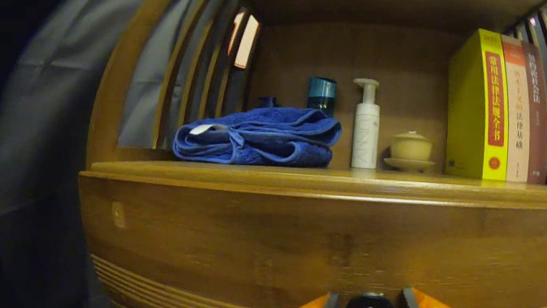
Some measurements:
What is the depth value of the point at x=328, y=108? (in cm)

The depth is 64cm.

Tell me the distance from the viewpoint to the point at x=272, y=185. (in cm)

The point at x=272, y=185 sits about 15cm away.

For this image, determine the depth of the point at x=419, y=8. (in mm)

Close to 509mm.

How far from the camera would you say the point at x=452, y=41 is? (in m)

It's roughly 0.54m from the lens.

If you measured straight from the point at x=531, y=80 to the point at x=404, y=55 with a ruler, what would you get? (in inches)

I'd say 13in.

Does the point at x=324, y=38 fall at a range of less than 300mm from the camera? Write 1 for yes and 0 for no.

0

